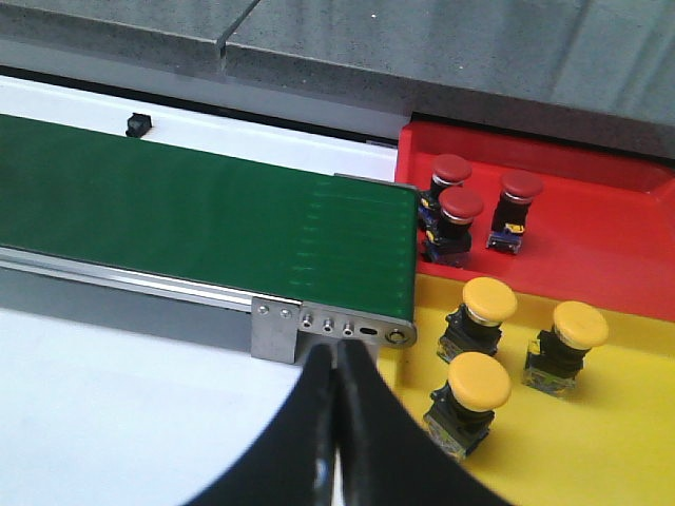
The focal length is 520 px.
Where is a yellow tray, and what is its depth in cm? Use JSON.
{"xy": [596, 447], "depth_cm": 36.9}
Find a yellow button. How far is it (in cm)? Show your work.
Position in the image: (479, 382)
Endpoints: (448, 382), (509, 382)
Size in pixels = 509 - 448 = 61 px
Physical size ≈ 3.6 cm
Distance from the camera = focal length · physical size / size in pixels = 520 · 3.6 / 61 = 30.7 cm
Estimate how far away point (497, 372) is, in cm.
31.5
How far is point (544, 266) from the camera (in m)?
0.501
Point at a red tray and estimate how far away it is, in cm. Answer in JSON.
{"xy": [598, 241], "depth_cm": 53.8}
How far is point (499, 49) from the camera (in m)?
0.648
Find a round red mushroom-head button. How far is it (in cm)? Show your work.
Position in the image: (521, 183)
Endpoints: (502, 185), (542, 185)
Size in pixels = 542 - 502 = 40 px
Physical size ≈ 3.5 cm
Distance from the camera = focal length · physical size / size in pixels = 520 · 3.5 / 40 = 45.5 cm
